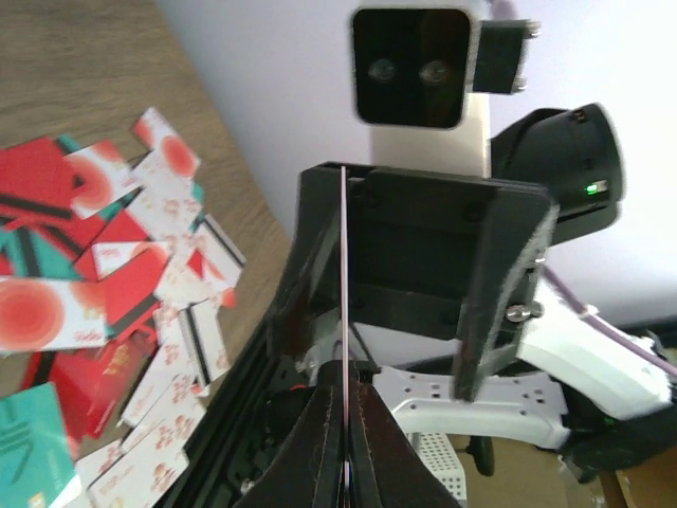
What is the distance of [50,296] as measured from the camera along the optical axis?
320 millimetres

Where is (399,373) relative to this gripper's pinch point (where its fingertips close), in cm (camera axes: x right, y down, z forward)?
(6.2, 9.2, 36.1)

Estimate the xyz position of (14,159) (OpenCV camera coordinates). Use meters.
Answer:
(-0.265, -0.079, 0.330)

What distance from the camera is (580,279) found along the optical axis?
66.2cm

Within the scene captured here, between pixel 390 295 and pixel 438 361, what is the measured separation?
675 mm

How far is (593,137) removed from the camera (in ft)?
0.666

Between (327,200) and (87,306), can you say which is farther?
(87,306)

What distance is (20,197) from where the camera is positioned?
0.326m

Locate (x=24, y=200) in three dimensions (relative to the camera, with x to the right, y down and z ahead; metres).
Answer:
(-0.254, -0.046, 0.327)

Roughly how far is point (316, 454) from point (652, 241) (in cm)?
71.5

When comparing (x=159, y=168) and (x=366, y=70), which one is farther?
(x=159, y=168)

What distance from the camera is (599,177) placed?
0.206m

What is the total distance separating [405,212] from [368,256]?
0.024 m

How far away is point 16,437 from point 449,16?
14.13 inches

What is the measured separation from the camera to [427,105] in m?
0.151

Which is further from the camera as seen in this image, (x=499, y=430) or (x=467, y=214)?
(x=499, y=430)

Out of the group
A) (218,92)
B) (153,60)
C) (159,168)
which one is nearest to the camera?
(159,168)

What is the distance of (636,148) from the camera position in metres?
0.543

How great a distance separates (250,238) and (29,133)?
290 mm

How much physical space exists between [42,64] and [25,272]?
0.203 meters

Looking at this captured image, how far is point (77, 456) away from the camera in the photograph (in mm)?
312

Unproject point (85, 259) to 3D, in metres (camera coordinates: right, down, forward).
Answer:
(-0.223, 0.002, 0.355)

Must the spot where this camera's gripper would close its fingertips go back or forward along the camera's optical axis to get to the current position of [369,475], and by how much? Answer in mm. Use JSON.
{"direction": "back", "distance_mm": 39}

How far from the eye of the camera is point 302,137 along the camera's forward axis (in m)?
0.649

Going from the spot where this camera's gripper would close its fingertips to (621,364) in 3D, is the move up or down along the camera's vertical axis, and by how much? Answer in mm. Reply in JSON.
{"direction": "down", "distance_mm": 51}

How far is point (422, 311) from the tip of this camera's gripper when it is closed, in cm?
7.8

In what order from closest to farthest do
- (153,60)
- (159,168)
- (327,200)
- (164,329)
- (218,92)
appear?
1. (327,200)
2. (164,329)
3. (159,168)
4. (153,60)
5. (218,92)
